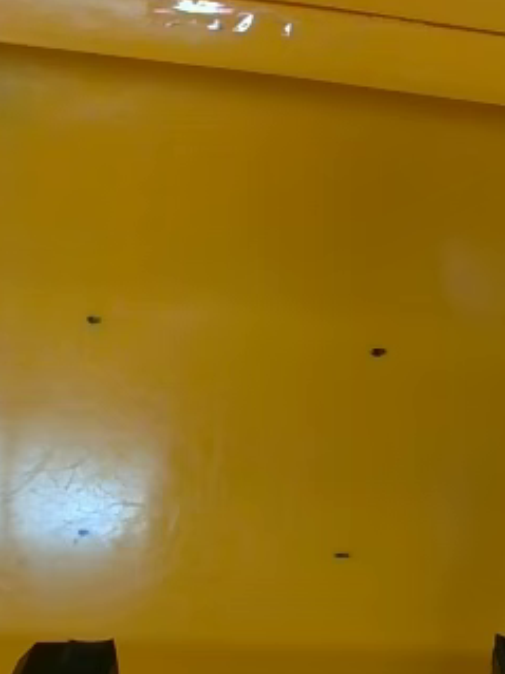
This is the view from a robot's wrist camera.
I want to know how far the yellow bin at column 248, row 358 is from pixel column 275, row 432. The distance from the yellow bin at column 248, row 358 to pixel column 275, row 432 is 1.2 inches.
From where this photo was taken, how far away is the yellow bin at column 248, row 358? The z-distance from the camera to the yellow bin at column 248, row 358 is 11.0 inches.
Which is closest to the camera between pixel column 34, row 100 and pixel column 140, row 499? Between pixel column 34, row 100 and pixel column 140, row 499, the lens is nearest to pixel column 34, row 100.
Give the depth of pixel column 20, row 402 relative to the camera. The camera sees pixel column 20, row 402 at a depth of 11.3 inches.
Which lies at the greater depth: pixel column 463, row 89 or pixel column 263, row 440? Of pixel column 463, row 89 and pixel column 263, row 440, the one with the larger depth is pixel column 263, row 440.
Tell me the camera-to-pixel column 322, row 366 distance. Pixel column 322, row 366 lies at roughly 11.1 inches from the camera.
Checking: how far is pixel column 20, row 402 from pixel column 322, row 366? The estimated distance from pixel column 322, row 366 to pixel column 20, row 402 is 4.0 inches.
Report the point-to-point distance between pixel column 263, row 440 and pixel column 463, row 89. A straight line from pixel column 263, row 440 to pixel column 463, row 89 would be 6.0 inches long.
